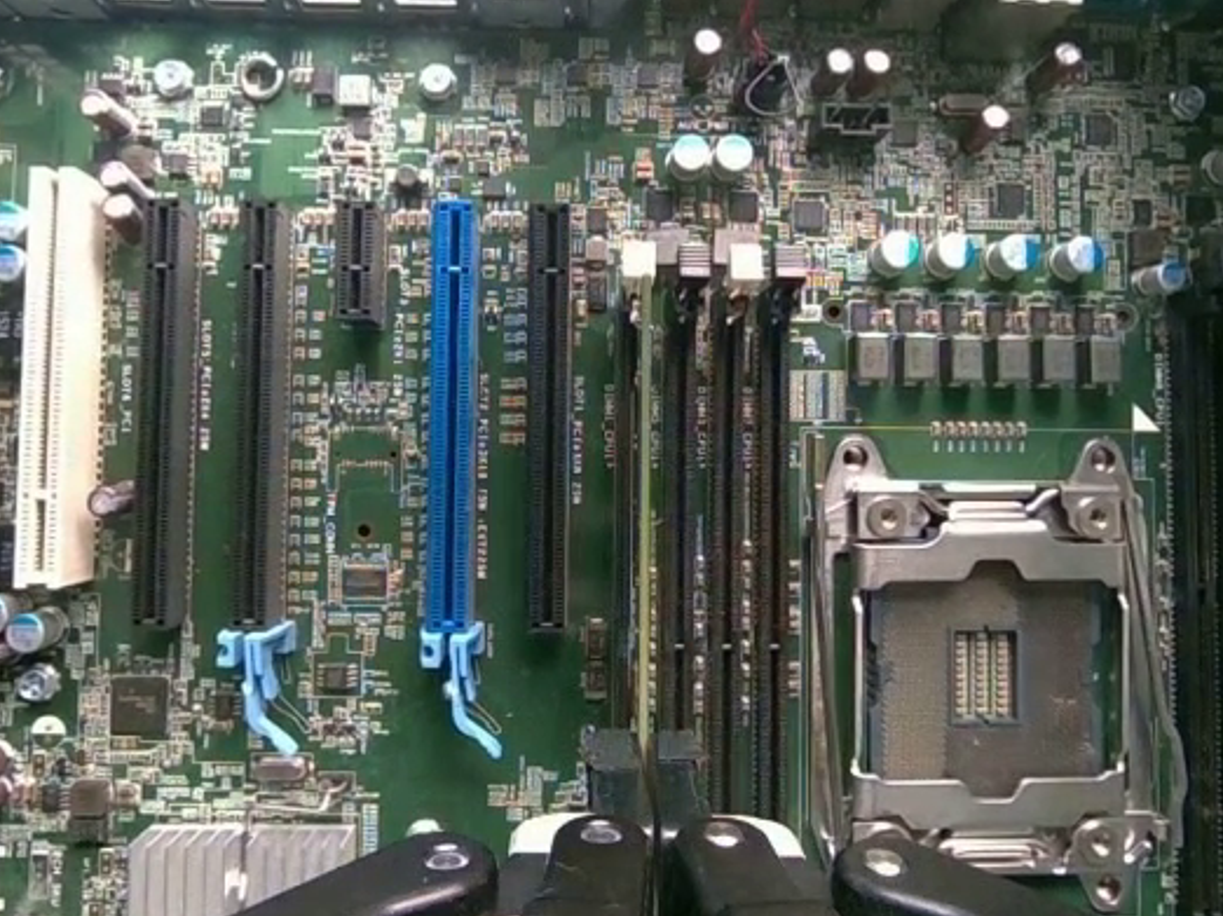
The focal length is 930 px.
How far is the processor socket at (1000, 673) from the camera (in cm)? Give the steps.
Physical size ≈ 7.8 cm
Endpoints: (815, 668), (1161, 678)
Size in the image = sqrt((1161 - 815)^2 + (678 - 668)^2) = 346 px
Depth = focal length * physical size / size in the image = 930 * 7.8 / 346 = 21.0 cm
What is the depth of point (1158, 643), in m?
0.205
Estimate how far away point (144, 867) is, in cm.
19.0
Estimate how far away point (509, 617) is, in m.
0.202
